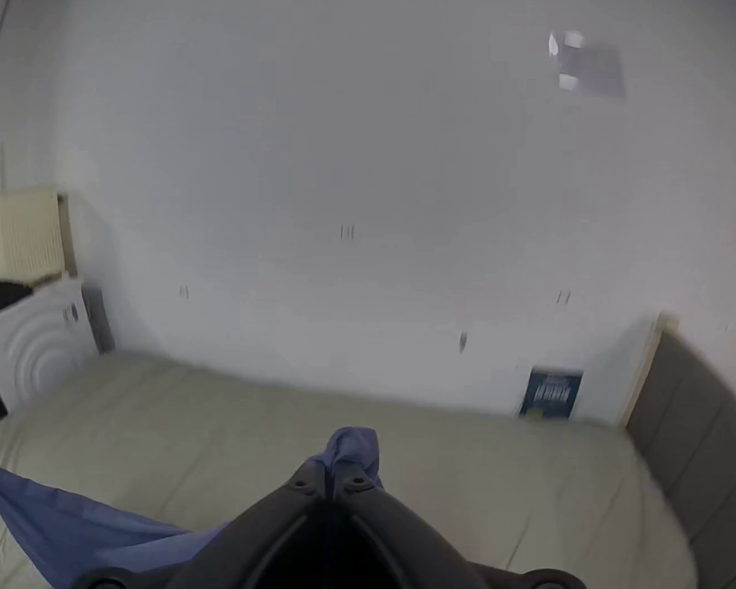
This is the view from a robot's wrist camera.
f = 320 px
| point x=459, y=120 depth | 71.4 cm. |
| closer to camera (point x=442, y=464 vs point x=290, y=321) | Point x=442, y=464. |
| further back: point x=309, y=341 or point x=116, y=343 | Point x=116, y=343. |
| viewer distance to point x=414, y=391 | 93.8 cm. |
| direct distance point x=309, y=341–point x=459, y=120 | 76.3 cm. |
| distance from point x=116, y=343 to point x=442, y=464 | 156.9 cm. |
| depth to point x=214, y=311 | 102.9 cm. |
